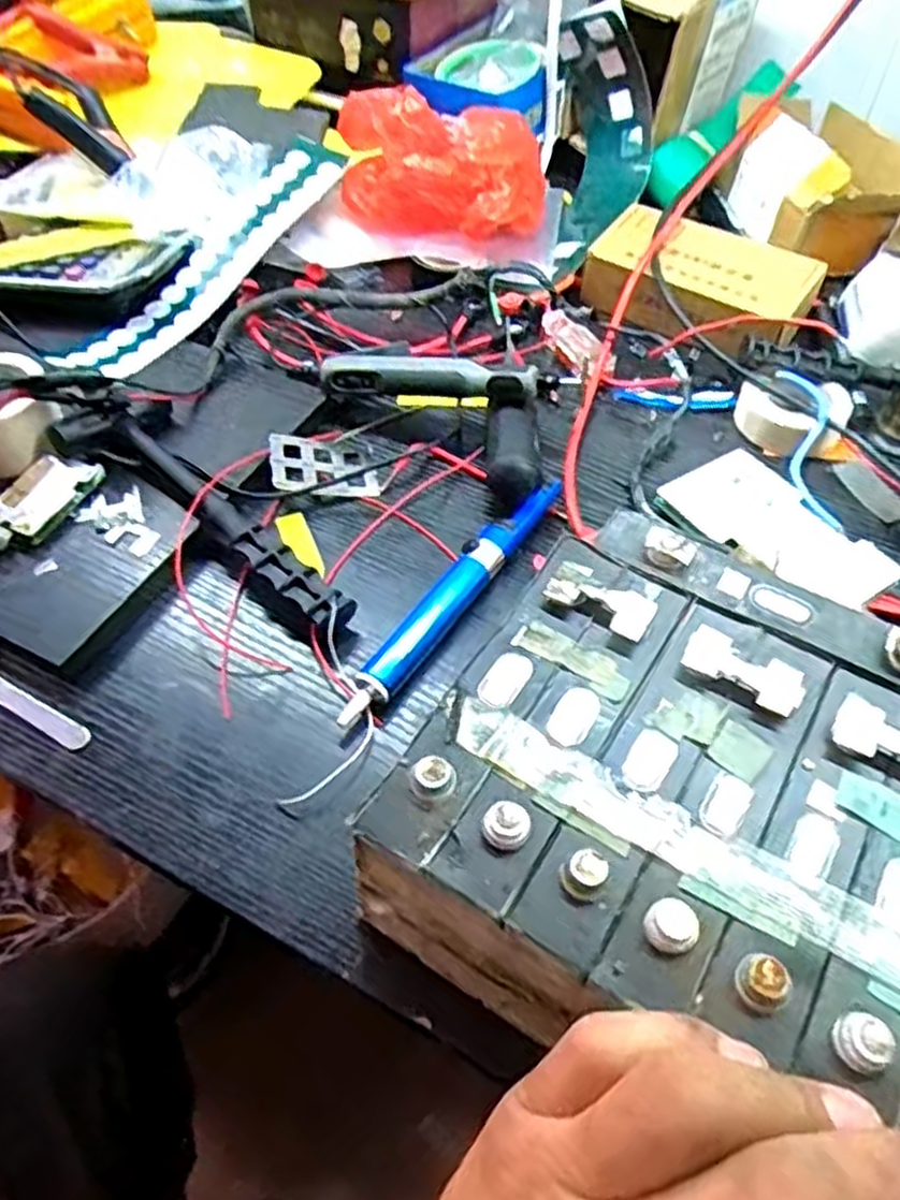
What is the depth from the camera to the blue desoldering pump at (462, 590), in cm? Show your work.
Opposite edges: (550, 482), (341, 728)
Physical span parallel to the image plane ≈ 17.0 cm
Apparent span = sqrt((550 - 341)^2 + (728 - 482)^2) = 323 px
Focal length ≈ 830 px
Depth = focal length * physical span / apparent span = 830 * 17.0 / 323 = 43.7 cm
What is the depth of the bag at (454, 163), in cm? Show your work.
Opposite edges: (341, 182), (546, 183)
Physical span parallel to the image plane ≈ 15.4 cm
Apparent span = sqrt((546 - 341)^2 + (183 - 182)^2) = 205 px
Depth = focal length * physical span / apparent span = 830 * 15.4 / 205 = 62.4 cm
